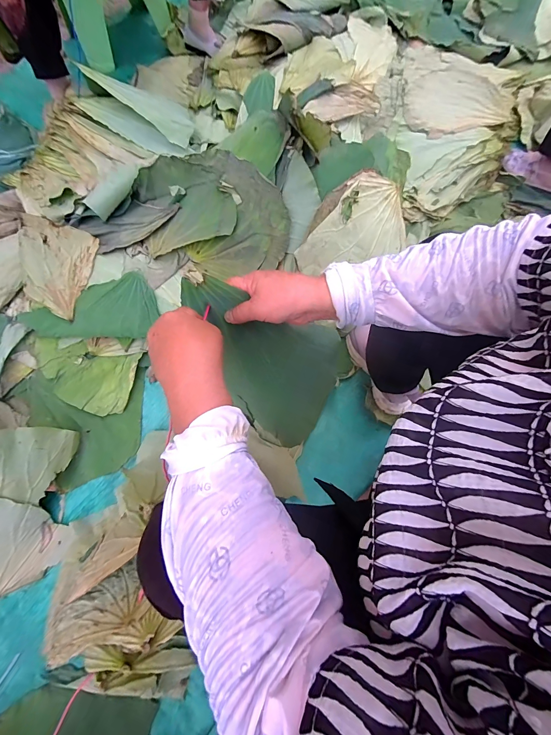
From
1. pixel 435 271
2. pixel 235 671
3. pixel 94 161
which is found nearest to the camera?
pixel 235 671

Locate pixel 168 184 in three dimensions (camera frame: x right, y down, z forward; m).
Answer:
(-0.268, -0.461, 0.782)

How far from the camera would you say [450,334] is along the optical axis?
0.329m

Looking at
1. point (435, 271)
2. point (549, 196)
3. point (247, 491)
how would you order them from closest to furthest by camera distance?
point (247, 491) → point (435, 271) → point (549, 196)

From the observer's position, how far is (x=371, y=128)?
38.85 inches

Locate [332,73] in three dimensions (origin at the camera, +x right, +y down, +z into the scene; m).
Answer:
(0.167, -0.855, 0.905)

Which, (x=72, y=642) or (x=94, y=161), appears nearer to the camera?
(x=72, y=642)

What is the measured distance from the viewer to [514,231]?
27.7cm

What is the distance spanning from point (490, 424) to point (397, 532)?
0.283 ft

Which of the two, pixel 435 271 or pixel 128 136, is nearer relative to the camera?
pixel 435 271

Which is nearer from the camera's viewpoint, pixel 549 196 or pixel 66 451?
pixel 66 451

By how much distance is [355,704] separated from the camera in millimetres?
133

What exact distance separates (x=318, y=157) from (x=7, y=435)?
0.833 meters

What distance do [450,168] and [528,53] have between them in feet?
2.410

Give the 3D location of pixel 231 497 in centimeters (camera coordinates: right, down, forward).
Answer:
(-3.1, 8.9, 21.4)

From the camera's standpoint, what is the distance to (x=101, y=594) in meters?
0.474

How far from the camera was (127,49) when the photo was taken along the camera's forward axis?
1.133 m

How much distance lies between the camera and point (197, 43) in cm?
109.2

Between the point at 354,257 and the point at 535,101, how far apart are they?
0.930 m

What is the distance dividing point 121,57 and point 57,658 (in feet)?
5.606

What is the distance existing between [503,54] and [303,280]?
1432 millimetres

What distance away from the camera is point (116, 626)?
1.407 ft

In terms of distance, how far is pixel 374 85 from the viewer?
994 millimetres
